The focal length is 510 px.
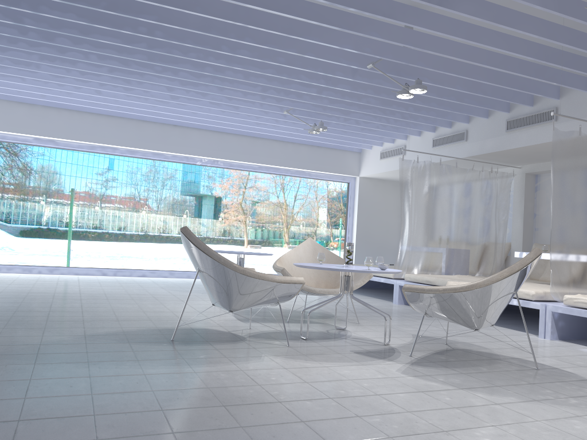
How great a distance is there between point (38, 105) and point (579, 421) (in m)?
7.57

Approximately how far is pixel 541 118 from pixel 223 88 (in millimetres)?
3744

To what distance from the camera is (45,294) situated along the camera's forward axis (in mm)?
5224

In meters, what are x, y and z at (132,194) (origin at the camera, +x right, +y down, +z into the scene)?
(-3.02, -0.48, 9.56)

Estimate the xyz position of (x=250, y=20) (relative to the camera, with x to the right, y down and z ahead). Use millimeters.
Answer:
(-352, -1648, 4194)

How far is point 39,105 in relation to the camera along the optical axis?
7364 mm

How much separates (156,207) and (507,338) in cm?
712

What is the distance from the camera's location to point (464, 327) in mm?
4736

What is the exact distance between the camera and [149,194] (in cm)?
969

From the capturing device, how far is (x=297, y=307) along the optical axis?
5.44 meters

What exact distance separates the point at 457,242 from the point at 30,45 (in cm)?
558

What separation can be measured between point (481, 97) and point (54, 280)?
5.90m

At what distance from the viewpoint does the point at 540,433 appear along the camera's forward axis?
2013 mm

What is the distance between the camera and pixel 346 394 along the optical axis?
237 cm

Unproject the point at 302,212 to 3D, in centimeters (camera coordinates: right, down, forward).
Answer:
(20, -17, 1096)

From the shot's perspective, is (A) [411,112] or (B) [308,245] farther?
(A) [411,112]

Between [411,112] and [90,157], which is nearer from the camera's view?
[411,112]

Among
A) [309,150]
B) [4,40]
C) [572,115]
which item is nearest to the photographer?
[4,40]

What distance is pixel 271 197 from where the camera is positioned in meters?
10.7

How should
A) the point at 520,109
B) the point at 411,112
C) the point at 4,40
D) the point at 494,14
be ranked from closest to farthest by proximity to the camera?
the point at 494,14
the point at 4,40
the point at 520,109
the point at 411,112

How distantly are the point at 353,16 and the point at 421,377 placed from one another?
290 centimetres

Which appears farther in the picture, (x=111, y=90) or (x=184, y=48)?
(x=111, y=90)

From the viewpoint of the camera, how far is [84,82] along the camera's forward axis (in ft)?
20.6
